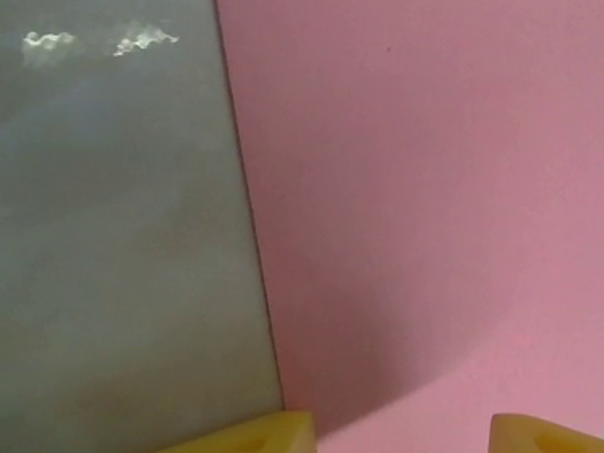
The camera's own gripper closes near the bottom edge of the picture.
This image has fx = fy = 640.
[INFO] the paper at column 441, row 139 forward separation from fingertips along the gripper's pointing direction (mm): 25
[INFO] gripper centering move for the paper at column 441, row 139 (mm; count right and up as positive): (+6, +38)
